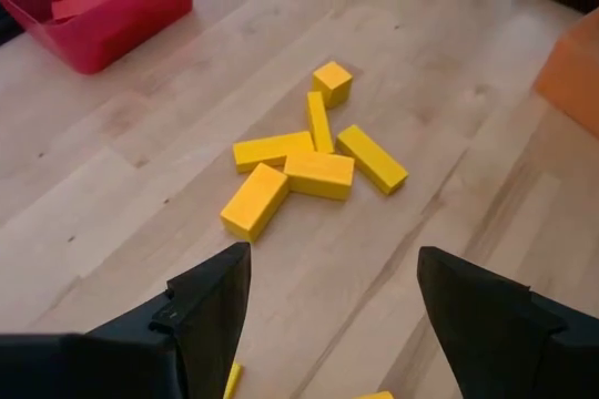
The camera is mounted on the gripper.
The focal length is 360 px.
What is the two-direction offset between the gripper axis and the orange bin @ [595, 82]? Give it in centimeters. right by 28.3, up by 4.8
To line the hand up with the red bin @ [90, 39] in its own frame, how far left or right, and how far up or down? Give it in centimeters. left by 22.9, up by 8.9
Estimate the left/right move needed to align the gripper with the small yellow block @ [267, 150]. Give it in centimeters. left by 4.3
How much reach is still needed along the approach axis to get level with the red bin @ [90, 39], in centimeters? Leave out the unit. 30.4
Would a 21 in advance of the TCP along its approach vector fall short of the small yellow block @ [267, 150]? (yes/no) no
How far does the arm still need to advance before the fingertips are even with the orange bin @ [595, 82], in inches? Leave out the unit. 11.0
